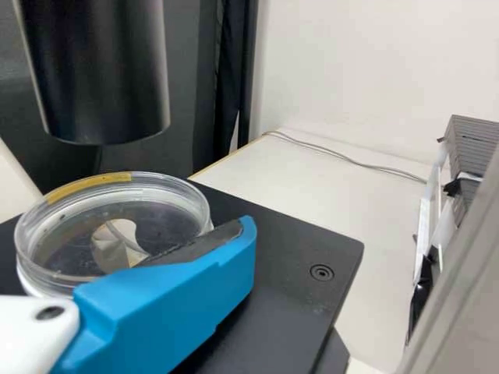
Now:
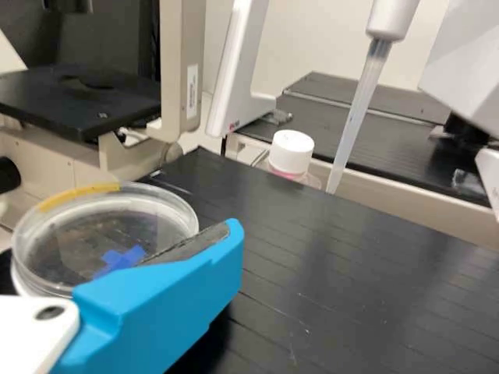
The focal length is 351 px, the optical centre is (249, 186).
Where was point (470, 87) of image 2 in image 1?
out of view
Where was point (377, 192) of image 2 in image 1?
out of view
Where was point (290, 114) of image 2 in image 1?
out of view
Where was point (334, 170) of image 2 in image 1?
out of view
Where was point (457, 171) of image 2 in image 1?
out of view
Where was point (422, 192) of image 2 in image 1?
out of view
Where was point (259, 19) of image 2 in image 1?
out of view
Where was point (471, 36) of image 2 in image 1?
out of view
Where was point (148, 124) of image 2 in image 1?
out of view
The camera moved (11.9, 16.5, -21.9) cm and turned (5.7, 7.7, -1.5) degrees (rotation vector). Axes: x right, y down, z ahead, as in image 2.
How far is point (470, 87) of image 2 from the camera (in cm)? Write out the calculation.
In image 1: out of view, so can't triangulate
Depth ≈ 40.2 cm
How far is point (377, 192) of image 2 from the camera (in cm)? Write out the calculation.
In image 1: out of view, so can't triangulate
Depth ≈ 35.0 cm
